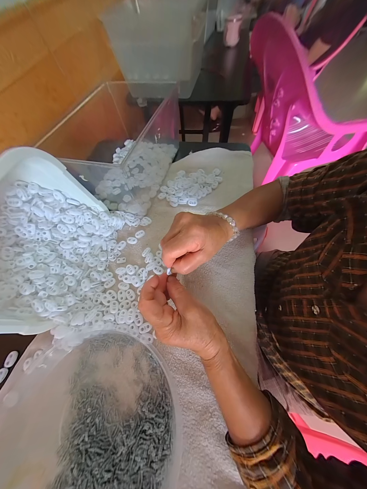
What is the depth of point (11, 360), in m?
0.258
